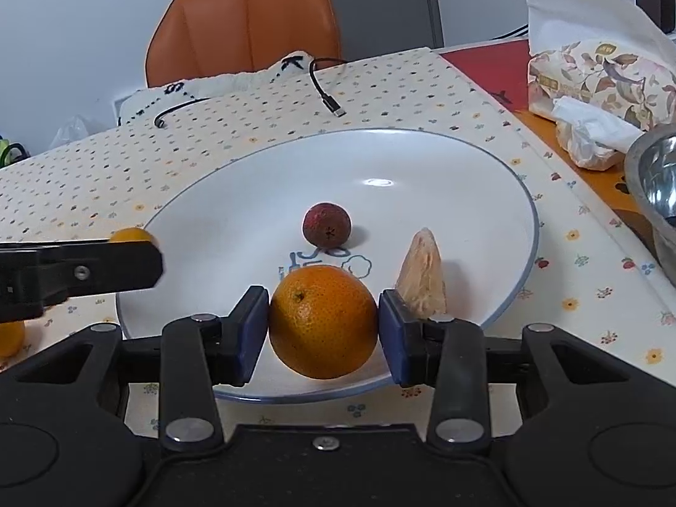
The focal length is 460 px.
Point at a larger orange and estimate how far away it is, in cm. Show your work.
Pixel: (321, 316)
Endpoints: (323, 265), (323, 379)
Size in pixels = 379 - 265 = 114 px
Actual size ≈ 3.3 cm
Depth = focal length * actual size / size in pixels = 460 * 3.3 / 114 = 13.3 cm
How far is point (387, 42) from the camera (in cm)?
178.2
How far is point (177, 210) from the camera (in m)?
0.264
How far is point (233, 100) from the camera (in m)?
0.559
